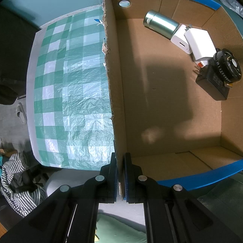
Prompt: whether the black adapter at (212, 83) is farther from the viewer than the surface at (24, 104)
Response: No

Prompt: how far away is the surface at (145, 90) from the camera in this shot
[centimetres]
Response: Around 19cm.

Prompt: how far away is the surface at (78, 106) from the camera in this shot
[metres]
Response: About 0.21m from the camera.

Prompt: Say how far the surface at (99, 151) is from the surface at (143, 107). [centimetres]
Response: The distance is about 12cm.

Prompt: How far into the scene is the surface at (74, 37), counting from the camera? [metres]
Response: Somewhere near 0.19m.

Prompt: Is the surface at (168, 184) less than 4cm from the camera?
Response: No

